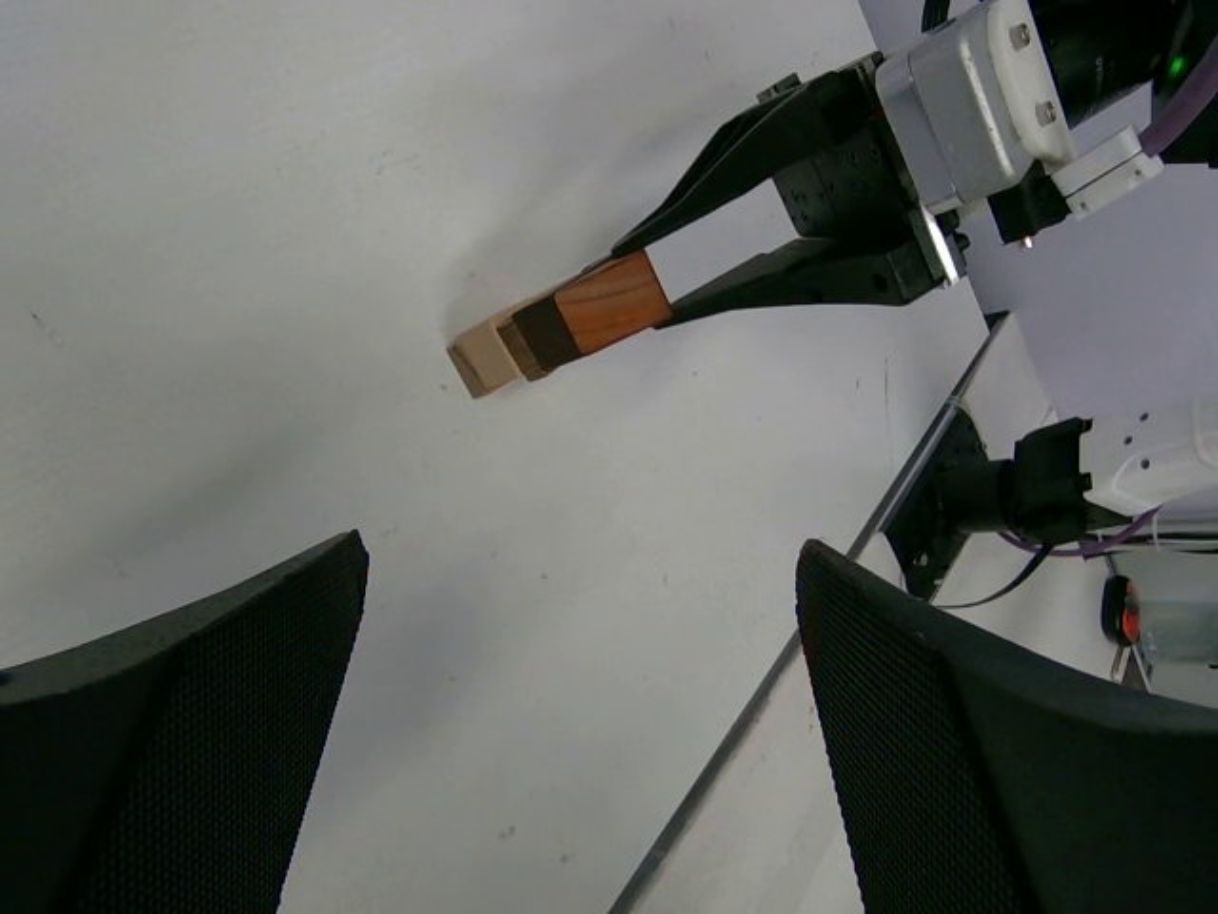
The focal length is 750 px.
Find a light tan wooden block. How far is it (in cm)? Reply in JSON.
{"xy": [486, 357], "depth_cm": 35.7}
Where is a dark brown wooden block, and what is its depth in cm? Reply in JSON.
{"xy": [537, 332], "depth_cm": 32.5}
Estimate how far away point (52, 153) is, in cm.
27.9
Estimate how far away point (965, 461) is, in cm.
69.6
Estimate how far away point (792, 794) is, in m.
0.50
